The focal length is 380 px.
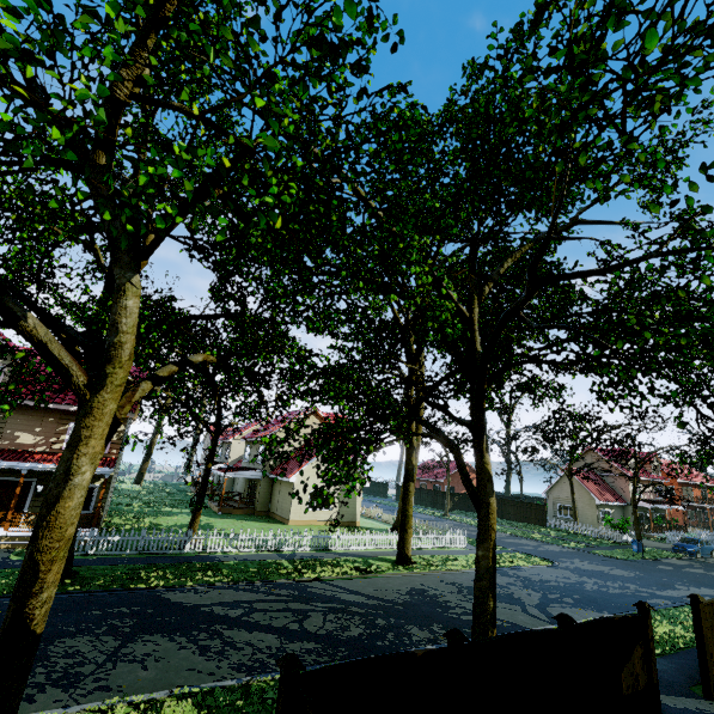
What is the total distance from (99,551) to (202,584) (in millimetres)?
5811

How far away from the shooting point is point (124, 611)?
11.8 m

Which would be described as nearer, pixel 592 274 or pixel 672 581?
pixel 592 274

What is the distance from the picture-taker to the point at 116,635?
405 inches

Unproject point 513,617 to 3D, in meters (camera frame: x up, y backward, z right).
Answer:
(-9.60, -14.11, 5.81)

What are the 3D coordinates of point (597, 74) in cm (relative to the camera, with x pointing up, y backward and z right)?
(340, -451, 290)

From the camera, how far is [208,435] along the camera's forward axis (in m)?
77.0

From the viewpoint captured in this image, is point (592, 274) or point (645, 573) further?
point (645, 573)

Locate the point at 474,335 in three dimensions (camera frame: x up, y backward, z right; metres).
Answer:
(0.71, -12.49, 3.88)

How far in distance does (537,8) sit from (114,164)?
1501cm

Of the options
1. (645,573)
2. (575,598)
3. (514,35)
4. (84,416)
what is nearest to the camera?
(84,416)

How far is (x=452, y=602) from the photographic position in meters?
15.2

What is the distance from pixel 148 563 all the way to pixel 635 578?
26.1 m

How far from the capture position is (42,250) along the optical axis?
16478 mm

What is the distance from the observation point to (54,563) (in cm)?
595

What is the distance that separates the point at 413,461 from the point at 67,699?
17051 millimetres

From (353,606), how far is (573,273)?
13234 mm

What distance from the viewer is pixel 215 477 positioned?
50646 millimetres

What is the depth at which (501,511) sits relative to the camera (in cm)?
4685

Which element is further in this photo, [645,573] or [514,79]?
[645,573]

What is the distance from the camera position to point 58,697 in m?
7.67

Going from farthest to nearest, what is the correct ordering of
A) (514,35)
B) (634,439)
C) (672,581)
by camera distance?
1. (634,439)
2. (672,581)
3. (514,35)

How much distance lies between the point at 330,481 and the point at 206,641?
18.0ft
